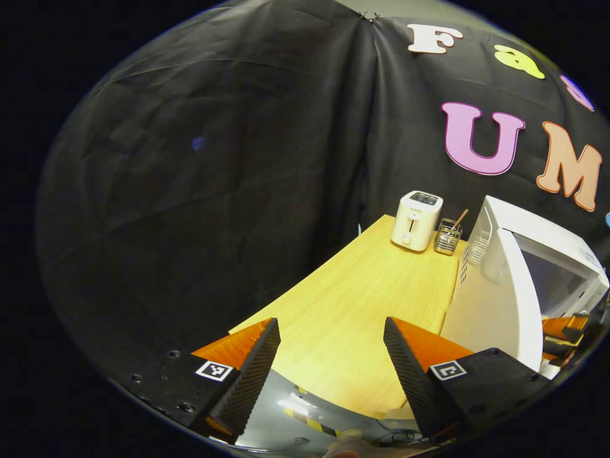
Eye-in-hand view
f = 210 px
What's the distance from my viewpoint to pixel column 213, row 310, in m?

~0.474m.

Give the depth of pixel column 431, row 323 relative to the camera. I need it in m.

~0.322m.

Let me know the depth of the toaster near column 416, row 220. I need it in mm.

~540mm.

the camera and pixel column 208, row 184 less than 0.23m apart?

Nope.

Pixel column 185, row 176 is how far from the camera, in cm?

~34.2cm.

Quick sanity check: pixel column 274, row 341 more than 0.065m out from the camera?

Yep.

